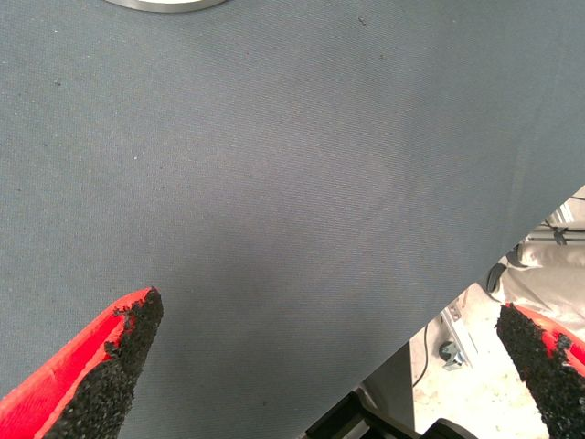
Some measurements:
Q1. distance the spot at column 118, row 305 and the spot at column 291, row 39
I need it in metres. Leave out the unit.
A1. 0.154

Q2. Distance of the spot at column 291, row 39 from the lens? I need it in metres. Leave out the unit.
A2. 0.180

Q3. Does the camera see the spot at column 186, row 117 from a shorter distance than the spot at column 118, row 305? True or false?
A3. false

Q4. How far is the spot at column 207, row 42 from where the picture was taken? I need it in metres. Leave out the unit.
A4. 0.164

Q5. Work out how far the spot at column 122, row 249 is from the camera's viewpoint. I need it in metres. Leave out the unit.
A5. 0.151

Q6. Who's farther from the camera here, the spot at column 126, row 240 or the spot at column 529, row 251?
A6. spot at column 529, row 251

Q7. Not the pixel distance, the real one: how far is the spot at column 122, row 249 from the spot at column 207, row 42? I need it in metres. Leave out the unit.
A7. 0.101

